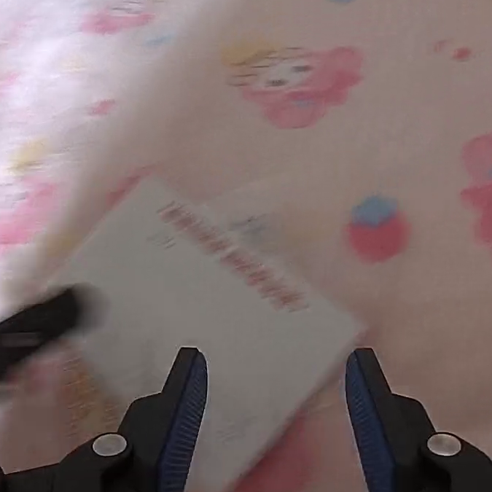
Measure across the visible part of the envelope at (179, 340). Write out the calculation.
Actual size ≈ 9.5 cm
Opposite edges: (122, 404), (261, 250)
Size in the image = sqrt((261 - 122)^2 + (404 - 250)^2) = 207 px
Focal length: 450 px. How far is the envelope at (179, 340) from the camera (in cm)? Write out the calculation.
Depth = focal length * actual size / size in the image = 450 * 9.5 / 207 = 20.7 cm
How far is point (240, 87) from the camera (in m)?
0.270
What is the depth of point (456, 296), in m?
0.171
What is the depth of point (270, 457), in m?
0.159
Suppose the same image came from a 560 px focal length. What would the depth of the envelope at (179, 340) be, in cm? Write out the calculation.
Depth = focal length * actual size / size in the image = 560 * 9.5 / 207 = 25.7 cm
